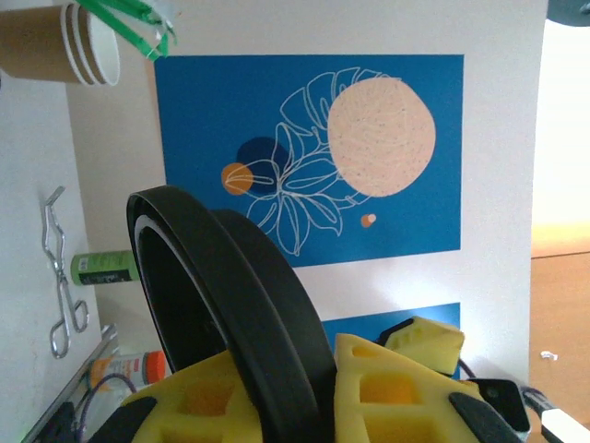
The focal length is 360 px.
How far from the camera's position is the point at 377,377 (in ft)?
0.232

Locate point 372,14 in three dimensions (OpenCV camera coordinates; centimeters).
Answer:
(15.1, -40.3, 70.2)

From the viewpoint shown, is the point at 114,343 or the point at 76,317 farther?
the point at 114,343

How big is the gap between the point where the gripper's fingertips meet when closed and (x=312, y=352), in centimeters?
2.4

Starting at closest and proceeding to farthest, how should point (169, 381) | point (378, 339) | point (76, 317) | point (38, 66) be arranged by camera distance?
point (169, 381), point (378, 339), point (38, 66), point (76, 317)

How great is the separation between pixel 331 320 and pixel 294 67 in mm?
522

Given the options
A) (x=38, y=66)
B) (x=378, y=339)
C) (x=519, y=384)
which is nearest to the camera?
(x=378, y=339)

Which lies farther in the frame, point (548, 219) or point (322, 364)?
point (548, 219)

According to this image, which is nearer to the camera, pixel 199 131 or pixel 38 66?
pixel 38 66

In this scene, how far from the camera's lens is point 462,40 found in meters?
0.741

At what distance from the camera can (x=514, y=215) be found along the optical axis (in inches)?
32.70

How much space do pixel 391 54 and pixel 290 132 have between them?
0.256 m

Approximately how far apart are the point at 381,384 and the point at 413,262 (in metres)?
0.769

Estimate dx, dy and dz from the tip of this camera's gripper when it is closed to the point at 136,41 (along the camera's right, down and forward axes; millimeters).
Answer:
(-155, -208, 253)

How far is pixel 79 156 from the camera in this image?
643mm

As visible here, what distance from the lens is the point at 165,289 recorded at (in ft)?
0.432

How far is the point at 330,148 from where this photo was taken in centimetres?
72.9

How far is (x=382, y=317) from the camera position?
2.640 ft

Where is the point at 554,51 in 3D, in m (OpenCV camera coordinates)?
(1.392, -0.911, 1.930)

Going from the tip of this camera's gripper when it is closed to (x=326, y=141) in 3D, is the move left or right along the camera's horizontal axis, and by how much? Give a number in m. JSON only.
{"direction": "right", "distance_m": 0.061}

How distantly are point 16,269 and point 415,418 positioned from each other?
19.18 inches

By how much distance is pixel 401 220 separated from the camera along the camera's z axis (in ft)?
2.556

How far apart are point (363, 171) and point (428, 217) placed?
0.181m

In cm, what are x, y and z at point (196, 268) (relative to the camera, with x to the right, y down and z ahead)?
(-1.8, 0.8, 6.5)

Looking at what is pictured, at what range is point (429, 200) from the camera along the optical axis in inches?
30.90

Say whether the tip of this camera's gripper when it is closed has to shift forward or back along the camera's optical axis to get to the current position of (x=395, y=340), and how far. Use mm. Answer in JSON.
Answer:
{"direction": "forward", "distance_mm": 188}

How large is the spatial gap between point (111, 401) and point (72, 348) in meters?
0.131
